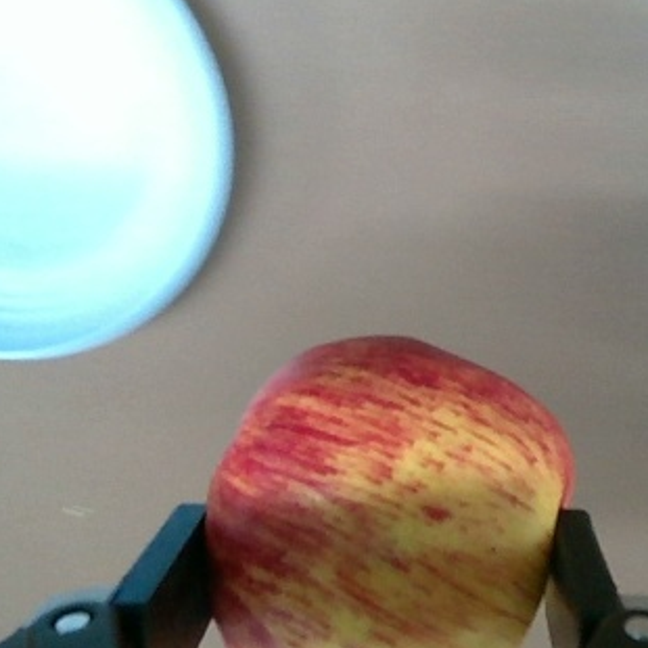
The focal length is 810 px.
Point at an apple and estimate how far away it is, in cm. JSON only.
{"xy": [394, 483], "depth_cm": 13.2}
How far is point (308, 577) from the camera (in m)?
0.13
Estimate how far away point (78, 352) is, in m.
0.39
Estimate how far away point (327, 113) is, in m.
0.35
